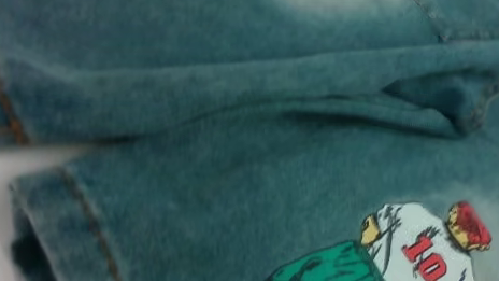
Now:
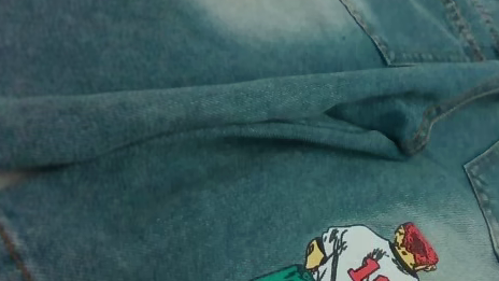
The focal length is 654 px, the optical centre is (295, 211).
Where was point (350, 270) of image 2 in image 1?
[403, 247]
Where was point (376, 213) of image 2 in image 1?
[431, 191]
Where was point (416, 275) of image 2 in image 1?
[469, 254]
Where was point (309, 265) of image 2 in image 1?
[364, 240]
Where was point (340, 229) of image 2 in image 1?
[394, 207]
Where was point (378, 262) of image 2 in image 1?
[431, 239]
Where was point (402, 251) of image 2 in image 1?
[455, 230]
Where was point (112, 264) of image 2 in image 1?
[181, 233]
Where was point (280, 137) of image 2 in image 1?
[338, 113]
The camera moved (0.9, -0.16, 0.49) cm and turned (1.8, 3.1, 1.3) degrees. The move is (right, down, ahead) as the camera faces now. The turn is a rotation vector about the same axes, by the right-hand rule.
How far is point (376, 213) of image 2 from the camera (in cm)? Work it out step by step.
Same point in image 1: (431, 191)
Lens distortion: small
Corrected for the turn = (431, 191) rotated by (-1.8, -3.1, -1.3) degrees = (394, 209)
Shift in x = 394 - 376 = 18 px
Pixels from centre = 394 - 295 = 99 px
Depth = (focal length * move right - pixels from centre * move ahead) / shift = (654 * 0.9 - 99 * 0.49) / 18 = (588.6 - 48.51) / 18 = 540.09 / 18 = 30.0 cm
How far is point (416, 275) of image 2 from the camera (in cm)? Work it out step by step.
Same point in image 1: (469, 254)
Lens distortion: small
Corrected for the turn = (469, 254) rotated by (-1.8, -3.1, -1.3) degrees = (433, 270)
Shift in x = 433 - 416 = 17 px
Pixels from centre = 433 - 295 = 138 px
Depth = (focal length * move right - pixels from centre * move ahead) / shift = (654 * 0.9 - 138 * 0.49) / 17 = (588.6 - 67.62) / 17 = 520.98 / 17 = 30.6 cm
